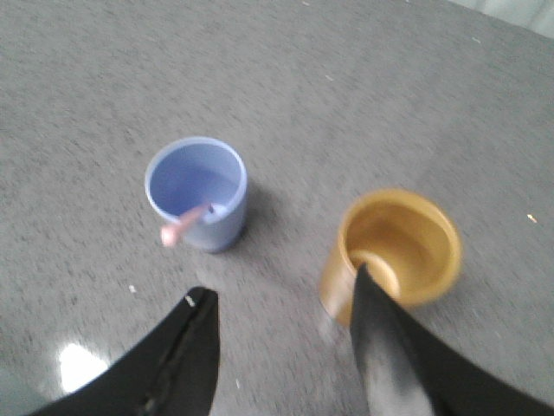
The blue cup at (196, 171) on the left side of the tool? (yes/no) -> yes
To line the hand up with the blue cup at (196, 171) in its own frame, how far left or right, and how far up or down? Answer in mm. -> You'd move 74 millimetres to the left and 40 millimetres down.
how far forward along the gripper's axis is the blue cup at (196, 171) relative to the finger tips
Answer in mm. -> 265 millimetres in the pointing direction.
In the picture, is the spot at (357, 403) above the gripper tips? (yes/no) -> No.
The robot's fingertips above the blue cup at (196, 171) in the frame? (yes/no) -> No.
